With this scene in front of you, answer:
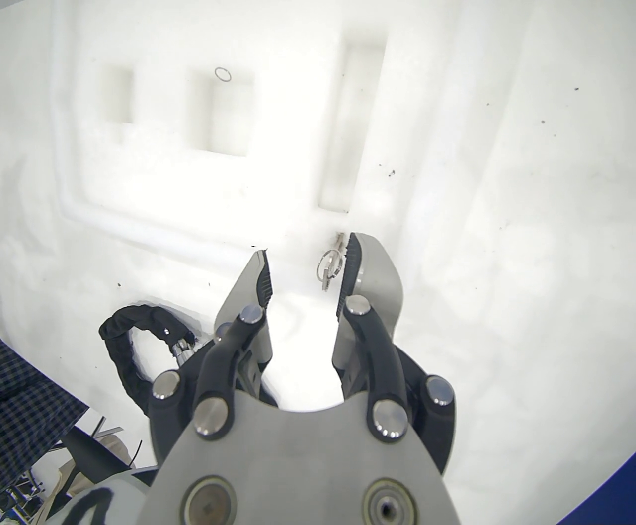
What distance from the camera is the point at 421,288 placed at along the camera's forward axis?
17.6cm

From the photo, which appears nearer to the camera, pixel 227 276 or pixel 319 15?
pixel 319 15

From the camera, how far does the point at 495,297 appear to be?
16.1 centimetres

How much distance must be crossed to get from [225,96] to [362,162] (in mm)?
99

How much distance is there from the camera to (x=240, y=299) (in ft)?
0.323

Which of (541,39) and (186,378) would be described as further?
(541,39)

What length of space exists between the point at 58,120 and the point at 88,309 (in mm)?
241

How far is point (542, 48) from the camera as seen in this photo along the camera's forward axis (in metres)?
0.117

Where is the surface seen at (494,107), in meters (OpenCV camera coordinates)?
(0.113, -0.086, 0.134)

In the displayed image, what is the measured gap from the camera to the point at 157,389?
0.069 meters

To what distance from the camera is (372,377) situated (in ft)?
0.211

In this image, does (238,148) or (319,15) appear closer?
(319,15)

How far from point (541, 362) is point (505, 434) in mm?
77

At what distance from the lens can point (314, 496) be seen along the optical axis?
45 mm

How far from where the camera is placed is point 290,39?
0.421 ft

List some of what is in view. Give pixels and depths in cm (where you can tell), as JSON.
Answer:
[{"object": "thin ring", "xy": [223, 73]}, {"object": "key", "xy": [329, 266], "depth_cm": 14.6}]

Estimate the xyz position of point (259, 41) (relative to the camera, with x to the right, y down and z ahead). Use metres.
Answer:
(-0.028, -0.122, 0.134)

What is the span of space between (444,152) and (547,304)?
5.32 inches
